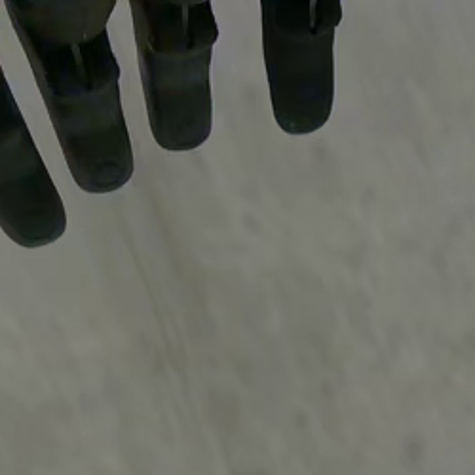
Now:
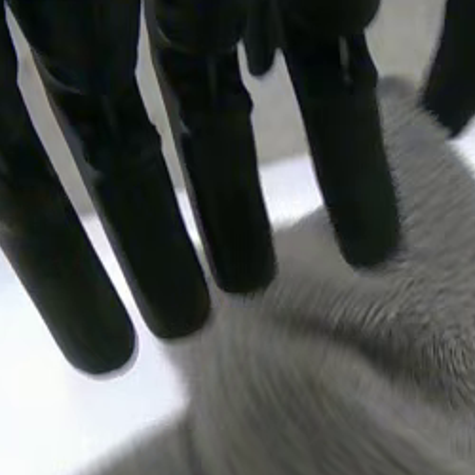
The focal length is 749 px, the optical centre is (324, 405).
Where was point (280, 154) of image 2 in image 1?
out of view
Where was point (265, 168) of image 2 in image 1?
out of view
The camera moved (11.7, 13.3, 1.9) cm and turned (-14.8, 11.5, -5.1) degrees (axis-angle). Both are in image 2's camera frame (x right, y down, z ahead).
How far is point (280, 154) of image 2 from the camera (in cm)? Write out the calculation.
Same point in image 1: out of view, so can't triangulate
Depth by eye ~ 88.6 cm
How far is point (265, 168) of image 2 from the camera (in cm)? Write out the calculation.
Same point in image 1: out of view, so can't triangulate
Depth by eye ~ 87.2 cm
